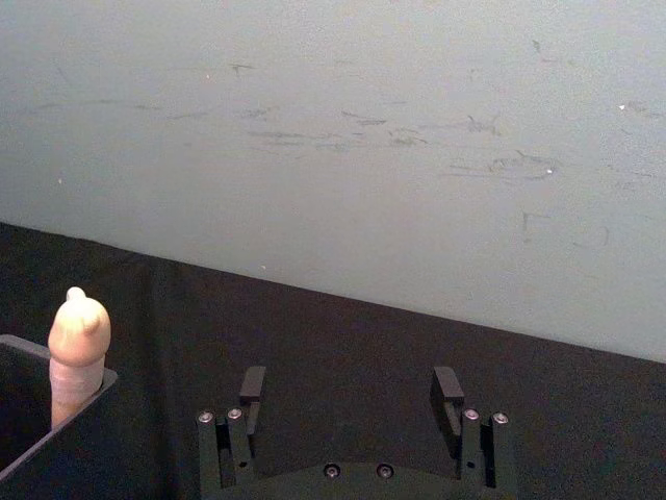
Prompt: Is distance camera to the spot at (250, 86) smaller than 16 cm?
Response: No.

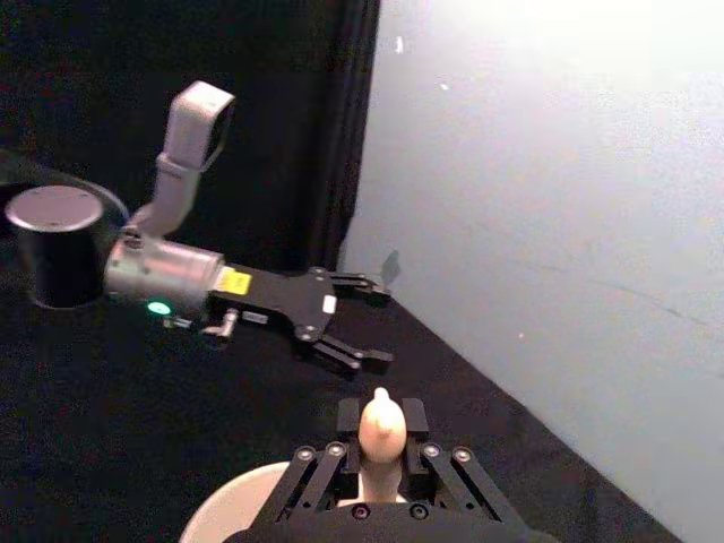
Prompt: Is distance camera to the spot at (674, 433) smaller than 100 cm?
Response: Yes.

